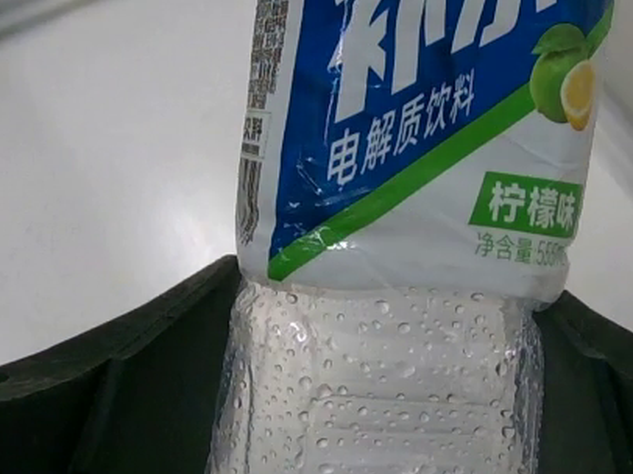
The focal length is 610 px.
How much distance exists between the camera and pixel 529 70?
89mm

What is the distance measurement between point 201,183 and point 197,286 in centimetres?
42.9

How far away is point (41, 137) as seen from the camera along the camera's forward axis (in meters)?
0.561

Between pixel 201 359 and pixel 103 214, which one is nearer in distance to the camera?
pixel 201 359

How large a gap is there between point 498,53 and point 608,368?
0.048 m

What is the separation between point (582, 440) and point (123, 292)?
471 mm

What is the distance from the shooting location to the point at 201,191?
542mm

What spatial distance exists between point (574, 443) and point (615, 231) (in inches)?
19.55

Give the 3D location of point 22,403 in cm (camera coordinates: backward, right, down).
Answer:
(-6.8, -3.0, 1.7)

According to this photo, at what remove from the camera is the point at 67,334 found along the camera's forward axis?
1.652ft

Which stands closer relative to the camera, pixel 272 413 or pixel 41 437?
pixel 41 437

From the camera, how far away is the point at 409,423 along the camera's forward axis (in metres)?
0.094

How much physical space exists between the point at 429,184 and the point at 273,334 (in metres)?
0.034

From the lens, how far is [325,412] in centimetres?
9.6

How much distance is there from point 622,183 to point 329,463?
1.755 ft

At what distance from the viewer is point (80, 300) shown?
20.17 inches

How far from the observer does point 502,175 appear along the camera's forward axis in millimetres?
91

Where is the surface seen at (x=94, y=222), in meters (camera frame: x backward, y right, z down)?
(-0.534, -0.182, -0.013)

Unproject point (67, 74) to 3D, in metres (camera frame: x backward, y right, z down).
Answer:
(-0.584, -0.227, -0.151)

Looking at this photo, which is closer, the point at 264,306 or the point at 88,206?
the point at 264,306

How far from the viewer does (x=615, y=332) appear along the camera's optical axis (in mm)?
92

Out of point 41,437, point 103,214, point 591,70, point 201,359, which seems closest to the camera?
point 41,437

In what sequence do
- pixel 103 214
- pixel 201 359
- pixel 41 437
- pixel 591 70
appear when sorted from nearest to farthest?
1. pixel 41 437
2. pixel 591 70
3. pixel 201 359
4. pixel 103 214
